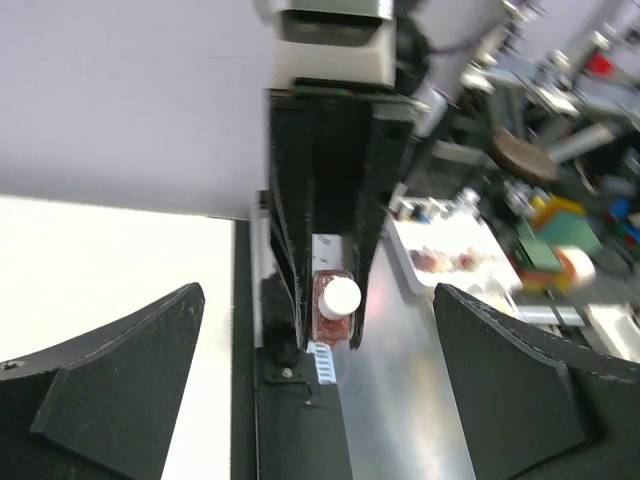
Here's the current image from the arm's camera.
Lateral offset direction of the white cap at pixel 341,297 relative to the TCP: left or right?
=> right
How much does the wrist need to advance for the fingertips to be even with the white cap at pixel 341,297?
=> 15 millimetres
